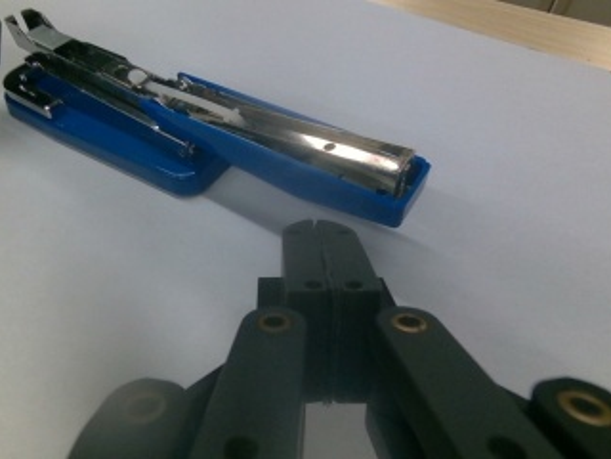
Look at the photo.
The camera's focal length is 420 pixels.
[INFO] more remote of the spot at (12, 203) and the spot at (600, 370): the spot at (12, 203)
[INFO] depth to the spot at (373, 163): 5.2 inches
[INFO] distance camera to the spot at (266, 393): 2.1 inches
